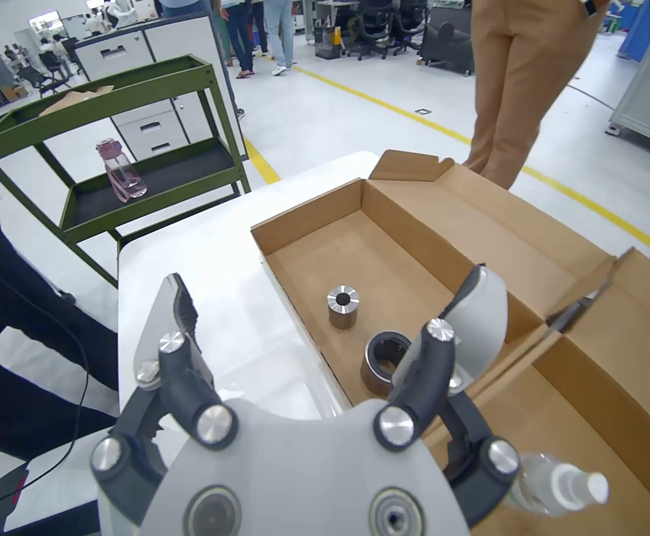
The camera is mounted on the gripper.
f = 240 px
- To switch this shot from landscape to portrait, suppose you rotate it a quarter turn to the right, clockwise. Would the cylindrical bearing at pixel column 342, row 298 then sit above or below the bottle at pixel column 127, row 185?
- Below.
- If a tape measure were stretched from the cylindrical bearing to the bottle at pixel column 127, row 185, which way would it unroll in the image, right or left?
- Left.
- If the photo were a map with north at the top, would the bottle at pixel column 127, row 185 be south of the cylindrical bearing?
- No.
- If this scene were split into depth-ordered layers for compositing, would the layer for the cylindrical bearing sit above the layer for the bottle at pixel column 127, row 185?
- Yes.
